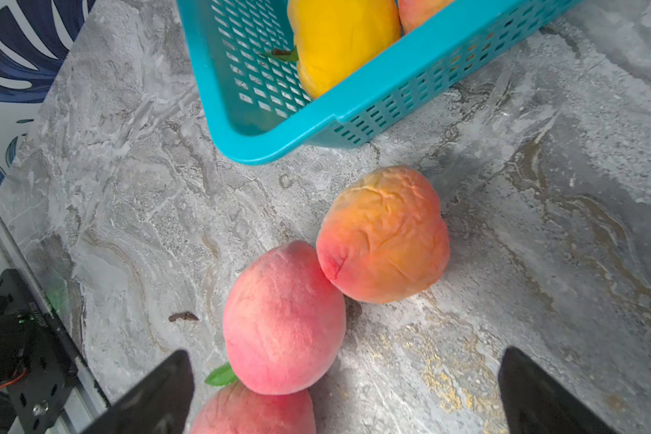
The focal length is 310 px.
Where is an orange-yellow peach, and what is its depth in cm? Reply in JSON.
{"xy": [383, 241], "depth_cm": 15.2}
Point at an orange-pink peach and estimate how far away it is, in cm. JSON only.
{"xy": [284, 310], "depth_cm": 16.0}
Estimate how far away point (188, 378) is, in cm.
9.2
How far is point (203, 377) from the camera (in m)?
0.25
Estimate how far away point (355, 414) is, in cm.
20.2
